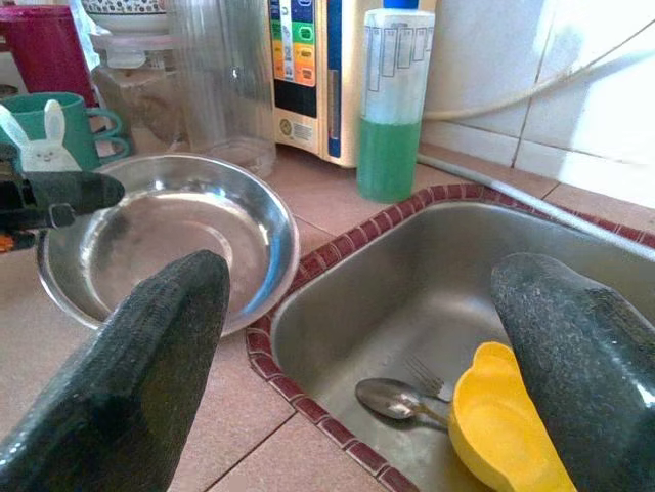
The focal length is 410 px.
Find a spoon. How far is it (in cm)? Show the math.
Location: (392, 399)
Endpoints: (356, 386), (436, 413)
Span in pixels = sqrt((436 - 356)**2 + (413 - 386)**2) = 84 px
Physical span ~ 8.1 cm
Depth = focal length * physical span / span in pixels = 410 * 8.1 / 84 = 39.5 cm
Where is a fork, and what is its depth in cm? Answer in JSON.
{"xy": [435, 386], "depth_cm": 42.9}
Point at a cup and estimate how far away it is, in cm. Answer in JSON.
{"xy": [46, 123], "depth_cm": 37.2}
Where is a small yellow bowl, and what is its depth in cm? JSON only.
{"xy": [498, 436], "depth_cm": 37.1}
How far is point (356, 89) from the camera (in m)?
0.40
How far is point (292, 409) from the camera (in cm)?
22.7
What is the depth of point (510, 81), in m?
0.47
